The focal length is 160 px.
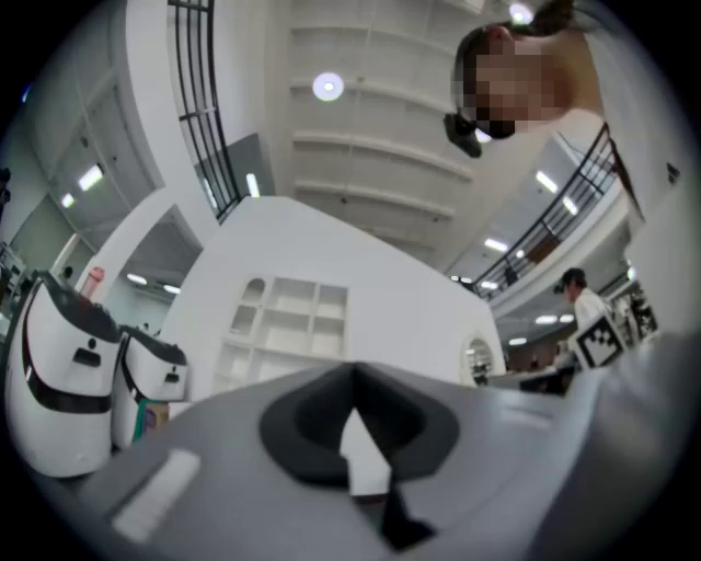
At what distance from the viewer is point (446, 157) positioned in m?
3.872

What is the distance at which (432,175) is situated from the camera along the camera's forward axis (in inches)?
171.73

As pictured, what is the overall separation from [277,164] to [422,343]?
15.307ft

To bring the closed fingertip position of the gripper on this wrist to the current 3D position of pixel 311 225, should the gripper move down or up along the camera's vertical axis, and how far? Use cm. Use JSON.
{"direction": "up", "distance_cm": 83.5}

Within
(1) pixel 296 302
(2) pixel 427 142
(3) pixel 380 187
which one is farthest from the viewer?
(3) pixel 380 187

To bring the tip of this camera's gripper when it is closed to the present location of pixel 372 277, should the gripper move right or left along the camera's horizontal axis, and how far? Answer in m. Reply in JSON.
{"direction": "right", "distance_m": 0.230}

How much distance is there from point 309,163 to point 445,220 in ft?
16.551

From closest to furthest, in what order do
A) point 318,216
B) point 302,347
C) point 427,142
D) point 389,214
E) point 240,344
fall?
1. point 240,344
2. point 302,347
3. point 318,216
4. point 427,142
5. point 389,214

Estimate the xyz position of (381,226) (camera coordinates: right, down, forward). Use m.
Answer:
(1.093, -2.018, 5.831)

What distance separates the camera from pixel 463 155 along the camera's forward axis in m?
3.686

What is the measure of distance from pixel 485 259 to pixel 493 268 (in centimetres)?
250.8

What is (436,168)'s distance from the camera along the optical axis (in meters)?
4.148

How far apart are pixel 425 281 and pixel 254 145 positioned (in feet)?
14.027

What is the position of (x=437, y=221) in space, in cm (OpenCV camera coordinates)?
(316.2, -219.2, 550.3)

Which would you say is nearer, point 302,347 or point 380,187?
point 302,347

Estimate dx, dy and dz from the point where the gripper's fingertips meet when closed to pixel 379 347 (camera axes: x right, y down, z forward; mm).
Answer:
(242, 555, 1315)

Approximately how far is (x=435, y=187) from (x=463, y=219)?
159.1cm

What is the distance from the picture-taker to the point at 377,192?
4.939m

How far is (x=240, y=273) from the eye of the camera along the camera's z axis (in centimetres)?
160.8

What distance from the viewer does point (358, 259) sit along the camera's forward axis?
1972 millimetres

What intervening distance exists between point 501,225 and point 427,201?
9.209ft

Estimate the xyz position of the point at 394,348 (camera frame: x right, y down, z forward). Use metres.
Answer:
(0.397, 0.631, 1.438)

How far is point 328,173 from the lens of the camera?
4.541 m

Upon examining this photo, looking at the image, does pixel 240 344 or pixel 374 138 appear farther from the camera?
pixel 374 138

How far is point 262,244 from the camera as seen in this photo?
1869 mm

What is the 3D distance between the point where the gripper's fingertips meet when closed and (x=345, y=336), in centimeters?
117.1

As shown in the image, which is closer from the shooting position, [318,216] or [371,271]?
[371,271]
